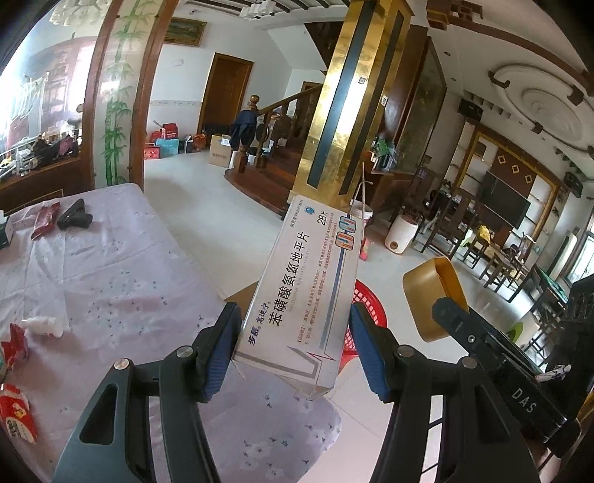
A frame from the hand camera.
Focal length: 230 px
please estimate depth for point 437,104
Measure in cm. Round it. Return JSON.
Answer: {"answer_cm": 315}
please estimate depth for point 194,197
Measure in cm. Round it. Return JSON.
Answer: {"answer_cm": 231}
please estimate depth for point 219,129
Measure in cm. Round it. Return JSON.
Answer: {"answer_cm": 409}
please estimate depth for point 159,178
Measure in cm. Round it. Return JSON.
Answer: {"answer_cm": 253}
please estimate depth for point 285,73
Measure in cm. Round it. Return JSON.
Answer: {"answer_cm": 442}
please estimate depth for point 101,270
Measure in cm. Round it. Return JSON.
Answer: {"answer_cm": 31}
